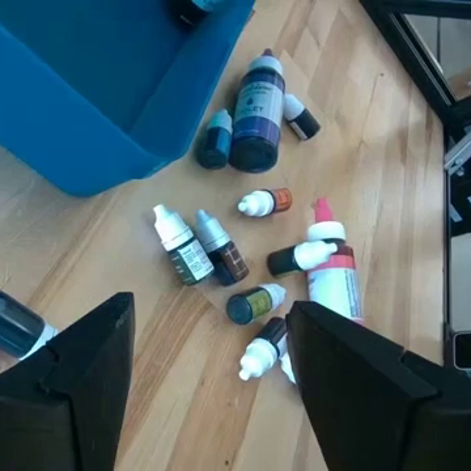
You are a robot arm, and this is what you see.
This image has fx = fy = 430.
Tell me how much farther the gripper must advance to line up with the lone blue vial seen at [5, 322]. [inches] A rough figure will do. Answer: 2 in.
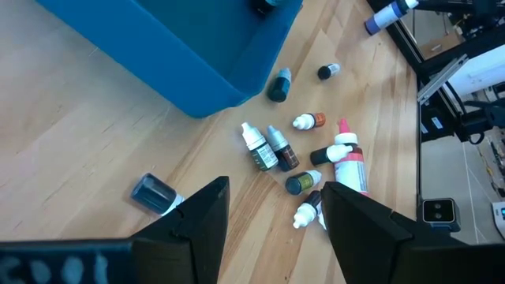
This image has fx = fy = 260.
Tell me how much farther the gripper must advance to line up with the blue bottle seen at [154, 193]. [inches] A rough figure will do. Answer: 2 in.
